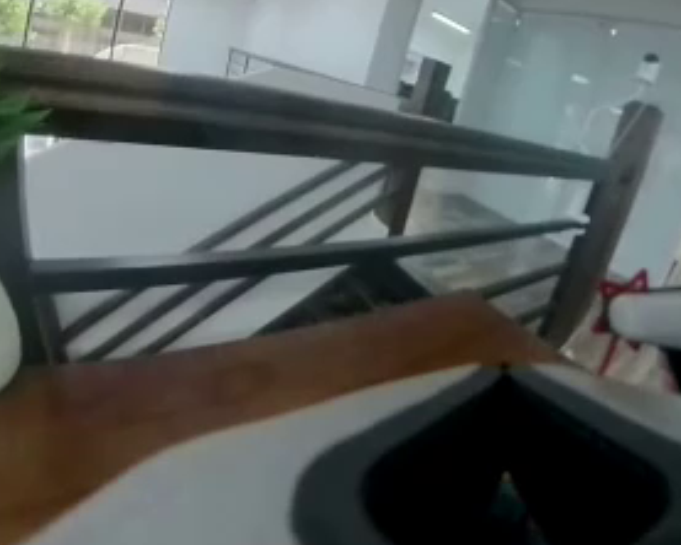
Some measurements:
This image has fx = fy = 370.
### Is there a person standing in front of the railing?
No, nobody is standing in front of the railing.

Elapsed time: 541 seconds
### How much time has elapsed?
541 seconds

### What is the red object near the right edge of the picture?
It is a thin red star shape.

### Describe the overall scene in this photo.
The view looks across a brown wooden surface toward a dark railing inside a bright building. Behind the railing are pale walls, a lower railing with slanted bars and glass panels, with a window at the upper left. Part of a white and dark grey device fills the bottom of the picture.

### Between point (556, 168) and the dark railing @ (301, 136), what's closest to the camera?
The dark railing @ (301, 136) sits closer.

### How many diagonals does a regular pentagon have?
A regular pentagon has five diagonals.

